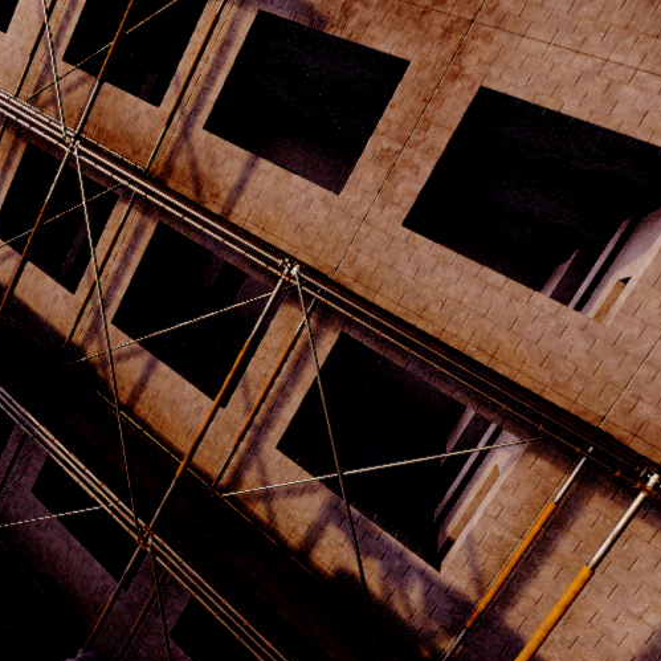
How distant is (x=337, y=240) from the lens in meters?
6.57

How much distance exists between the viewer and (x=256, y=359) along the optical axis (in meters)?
6.98

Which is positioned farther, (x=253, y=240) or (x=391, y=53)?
(x=391, y=53)

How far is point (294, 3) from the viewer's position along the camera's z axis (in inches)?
263

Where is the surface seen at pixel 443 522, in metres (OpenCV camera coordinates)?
(2.46, 4.26, 9.95)

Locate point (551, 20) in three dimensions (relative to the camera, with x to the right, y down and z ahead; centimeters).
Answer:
(294, -416, 570)

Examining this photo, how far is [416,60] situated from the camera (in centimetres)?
618

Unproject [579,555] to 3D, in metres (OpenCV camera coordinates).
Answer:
(3.10, 2.82, 5.78)

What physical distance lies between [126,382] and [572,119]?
8.22 meters

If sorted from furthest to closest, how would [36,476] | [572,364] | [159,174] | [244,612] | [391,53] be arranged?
[36,476]
[159,174]
[391,53]
[572,364]
[244,612]

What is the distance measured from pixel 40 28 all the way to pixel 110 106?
245 centimetres

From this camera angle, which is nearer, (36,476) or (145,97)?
(36,476)

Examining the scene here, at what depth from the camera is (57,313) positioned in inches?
323

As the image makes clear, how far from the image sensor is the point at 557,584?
586 centimetres

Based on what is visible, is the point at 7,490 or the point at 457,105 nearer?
the point at 457,105

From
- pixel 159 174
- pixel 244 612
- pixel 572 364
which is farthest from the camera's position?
pixel 159 174

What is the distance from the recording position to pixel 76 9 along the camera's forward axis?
8003 millimetres

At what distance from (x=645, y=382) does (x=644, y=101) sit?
3479mm

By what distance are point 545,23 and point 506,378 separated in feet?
15.7

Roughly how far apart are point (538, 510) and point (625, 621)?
1.50 meters

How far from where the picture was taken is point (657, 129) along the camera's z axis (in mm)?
5423

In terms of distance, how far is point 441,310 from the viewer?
6164 mm

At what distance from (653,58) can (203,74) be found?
6632 millimetres
